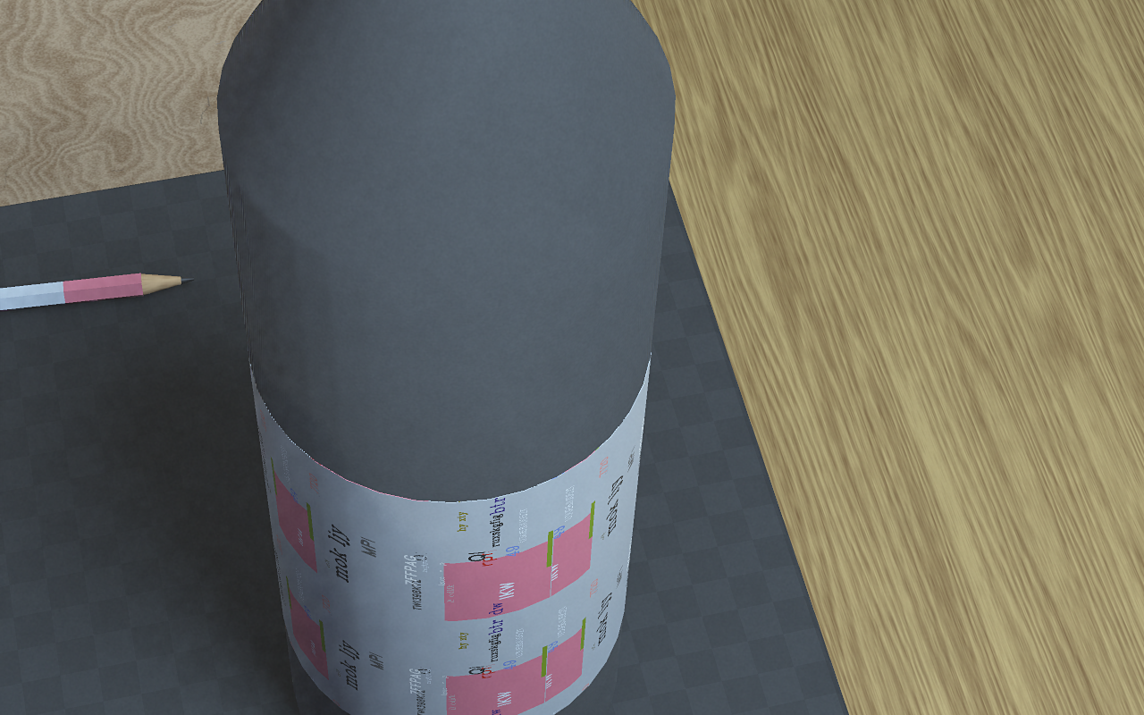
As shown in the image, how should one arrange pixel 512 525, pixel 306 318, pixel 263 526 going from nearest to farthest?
pixel 306 318 < pixel 512 525 < pixel 263 526

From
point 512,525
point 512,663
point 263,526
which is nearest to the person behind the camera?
point 512,525

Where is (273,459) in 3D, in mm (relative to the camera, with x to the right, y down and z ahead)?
(-65, 22, 536)

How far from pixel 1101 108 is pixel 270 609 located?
1.150m

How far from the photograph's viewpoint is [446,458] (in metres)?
0.494

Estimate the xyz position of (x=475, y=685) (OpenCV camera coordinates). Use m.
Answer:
(-0.023, 0.078, 0.578)

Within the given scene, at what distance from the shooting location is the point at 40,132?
46.72 inches

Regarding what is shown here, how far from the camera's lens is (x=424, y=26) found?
1.385ft

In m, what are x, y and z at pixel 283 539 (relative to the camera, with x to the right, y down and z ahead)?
(-0.067, 0.042, 0.565)

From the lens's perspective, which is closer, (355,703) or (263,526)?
(355,703)

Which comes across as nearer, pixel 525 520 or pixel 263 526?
pixel 525 520

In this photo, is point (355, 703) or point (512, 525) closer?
point (512, 525)

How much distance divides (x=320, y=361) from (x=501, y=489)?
52 millimetres

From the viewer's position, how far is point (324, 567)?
550mm

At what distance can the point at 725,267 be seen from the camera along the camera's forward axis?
1609 millimetres

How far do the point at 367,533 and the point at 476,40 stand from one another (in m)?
0.140

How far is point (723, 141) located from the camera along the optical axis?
1.670m

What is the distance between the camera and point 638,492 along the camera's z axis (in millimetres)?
693

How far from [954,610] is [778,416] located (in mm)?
169

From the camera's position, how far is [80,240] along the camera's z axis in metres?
0.737

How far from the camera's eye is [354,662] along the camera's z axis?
1.905ft

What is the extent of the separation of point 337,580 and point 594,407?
0.281ft

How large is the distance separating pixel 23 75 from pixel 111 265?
1.473 ft
